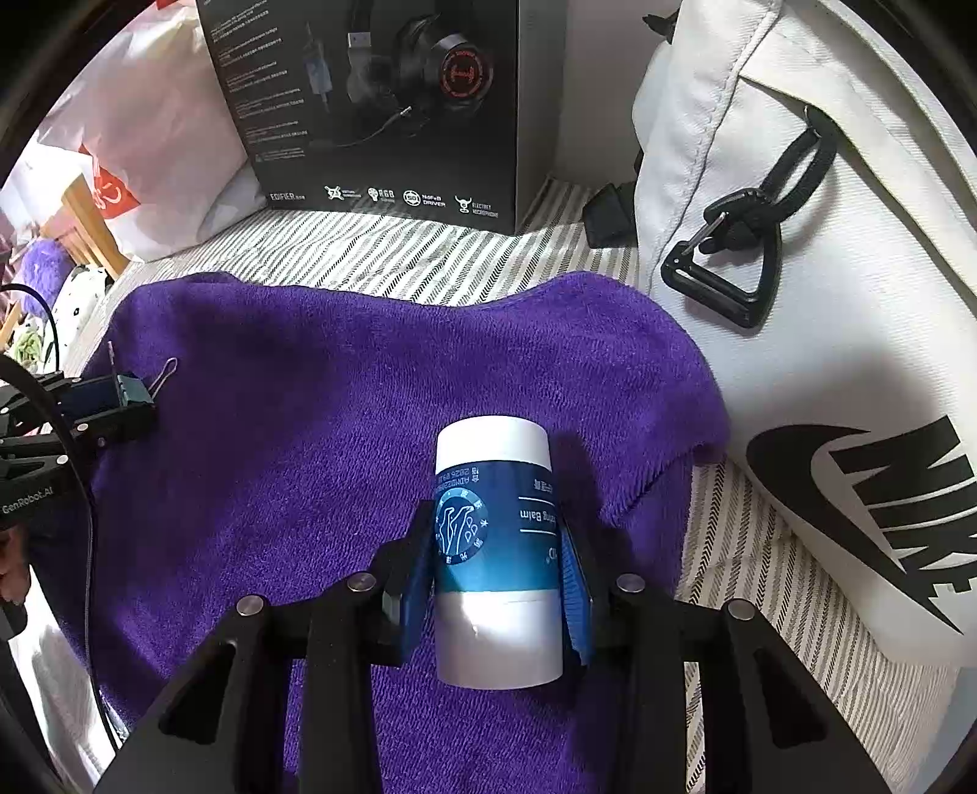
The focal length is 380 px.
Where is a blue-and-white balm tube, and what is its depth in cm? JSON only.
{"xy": [496, 550], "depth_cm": 8.8}
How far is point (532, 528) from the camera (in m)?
0.092
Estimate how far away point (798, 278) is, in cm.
6.8
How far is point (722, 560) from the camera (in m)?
0.120
